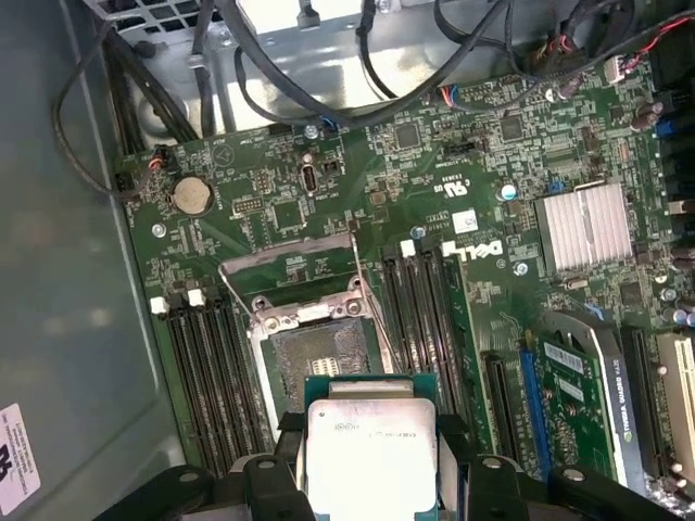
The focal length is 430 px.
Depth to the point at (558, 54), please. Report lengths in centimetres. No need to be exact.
23 centimetres
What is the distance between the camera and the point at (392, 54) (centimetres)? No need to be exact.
25 centimetres
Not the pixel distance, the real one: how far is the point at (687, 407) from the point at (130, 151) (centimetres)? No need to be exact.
35 centimetres
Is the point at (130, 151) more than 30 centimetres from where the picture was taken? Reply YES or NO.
NO
